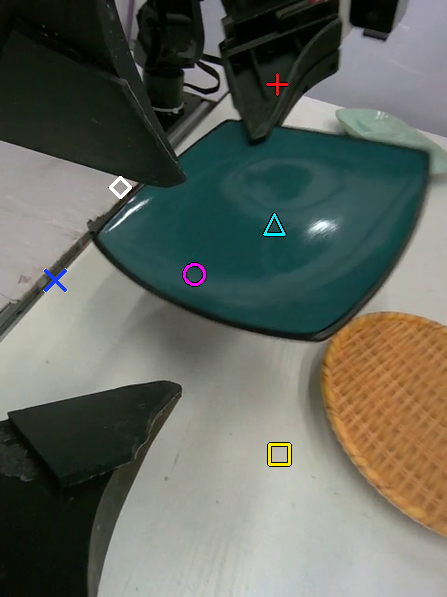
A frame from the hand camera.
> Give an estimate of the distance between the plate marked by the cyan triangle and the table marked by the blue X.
~208 millimetres
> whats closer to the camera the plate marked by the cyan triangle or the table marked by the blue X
the plate
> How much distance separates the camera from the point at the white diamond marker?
~430 millimetres
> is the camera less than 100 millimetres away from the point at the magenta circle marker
no
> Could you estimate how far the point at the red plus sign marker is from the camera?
~296 millimetres
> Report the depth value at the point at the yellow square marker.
~252 millimetres
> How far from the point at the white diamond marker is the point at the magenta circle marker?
~270 millimetres
